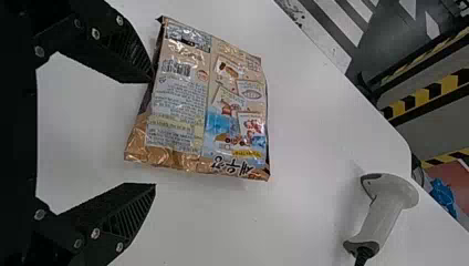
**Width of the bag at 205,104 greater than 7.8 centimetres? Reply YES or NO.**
YES

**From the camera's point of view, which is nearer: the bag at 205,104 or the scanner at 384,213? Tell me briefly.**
The bag, it seems.

